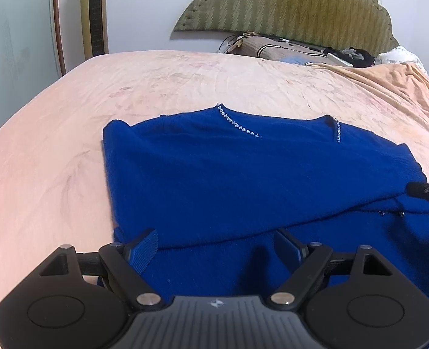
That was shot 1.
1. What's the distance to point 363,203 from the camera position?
20.6 centimetres
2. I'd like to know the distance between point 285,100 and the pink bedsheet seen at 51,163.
39.2 centimetres
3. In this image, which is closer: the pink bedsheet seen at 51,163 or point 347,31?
The pink bedsheet seen at 51,163
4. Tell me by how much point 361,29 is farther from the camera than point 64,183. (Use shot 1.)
104.3 centimetres
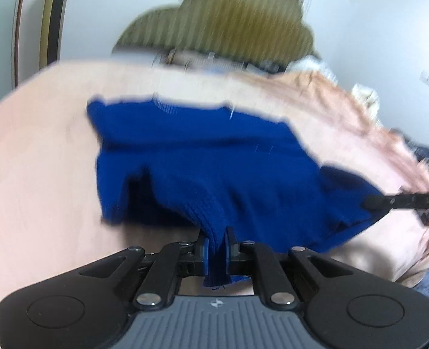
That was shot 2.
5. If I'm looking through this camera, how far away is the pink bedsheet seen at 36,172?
23.4 centimetres
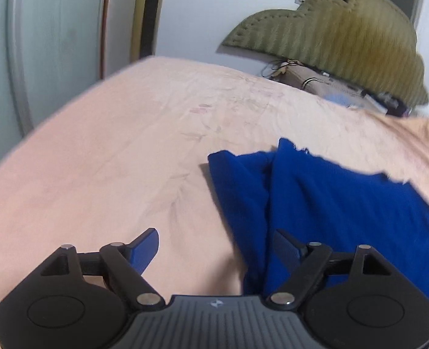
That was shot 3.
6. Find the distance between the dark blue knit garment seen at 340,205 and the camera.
25.7 centimetres
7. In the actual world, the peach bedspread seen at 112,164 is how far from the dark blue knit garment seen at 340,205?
28.2 centimetres
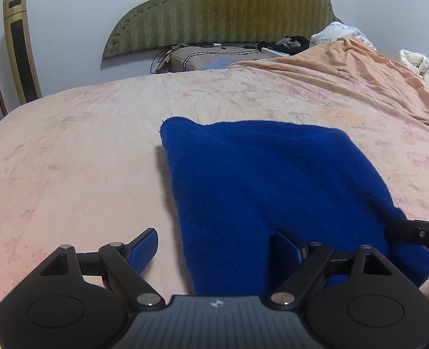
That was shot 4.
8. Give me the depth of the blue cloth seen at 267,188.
17.7 centimetres
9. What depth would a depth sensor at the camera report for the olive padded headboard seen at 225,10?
117.3 centimetres
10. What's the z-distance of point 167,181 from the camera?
24.5 centimetres
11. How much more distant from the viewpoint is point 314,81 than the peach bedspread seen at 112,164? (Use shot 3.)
75.8 centimetres
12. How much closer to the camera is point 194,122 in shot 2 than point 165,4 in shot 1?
59.8 centimetres
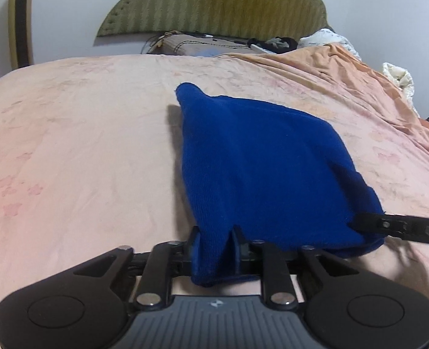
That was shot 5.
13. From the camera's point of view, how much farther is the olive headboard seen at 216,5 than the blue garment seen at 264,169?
96.8 centimetres
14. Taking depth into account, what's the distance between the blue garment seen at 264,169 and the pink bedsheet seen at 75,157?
20.4 centimetres
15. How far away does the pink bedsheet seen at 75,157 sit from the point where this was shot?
22.4 centimetres
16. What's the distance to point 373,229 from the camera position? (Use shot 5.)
15.3 centimetres
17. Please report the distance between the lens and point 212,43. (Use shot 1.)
127.0 centimetres
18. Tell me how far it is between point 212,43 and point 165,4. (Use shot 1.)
39.8 centimetres
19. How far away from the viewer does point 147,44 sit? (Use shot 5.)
120.6 centimetres
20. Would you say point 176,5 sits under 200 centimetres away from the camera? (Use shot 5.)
Yes
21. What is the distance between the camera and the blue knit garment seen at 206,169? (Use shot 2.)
30.6 centimetres
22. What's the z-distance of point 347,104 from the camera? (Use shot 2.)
92.2 centimetres
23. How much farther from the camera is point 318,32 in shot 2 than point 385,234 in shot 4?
173.0 centimetres
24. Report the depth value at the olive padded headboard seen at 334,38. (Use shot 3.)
114.5 centimetres
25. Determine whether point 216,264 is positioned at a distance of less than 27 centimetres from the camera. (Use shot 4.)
Yes
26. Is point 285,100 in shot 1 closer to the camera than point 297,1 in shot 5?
Yes
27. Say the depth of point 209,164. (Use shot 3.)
26.0 centimetres
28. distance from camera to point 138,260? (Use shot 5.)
9.0 centimetres
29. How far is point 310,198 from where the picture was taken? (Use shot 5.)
19.5 centimetres
